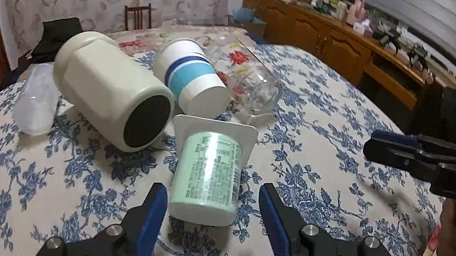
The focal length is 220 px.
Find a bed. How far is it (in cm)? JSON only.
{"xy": [339, 117], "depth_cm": 28.0}
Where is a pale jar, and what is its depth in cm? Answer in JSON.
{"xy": [110, 89], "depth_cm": 15.5}
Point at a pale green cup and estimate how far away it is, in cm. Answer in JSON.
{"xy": [207, 176], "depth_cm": 12.9}
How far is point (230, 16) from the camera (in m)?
1.859
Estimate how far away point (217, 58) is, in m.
0.258
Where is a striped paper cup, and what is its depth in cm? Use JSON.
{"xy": [192, 77], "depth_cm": 20.8}
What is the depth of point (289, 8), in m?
1.461
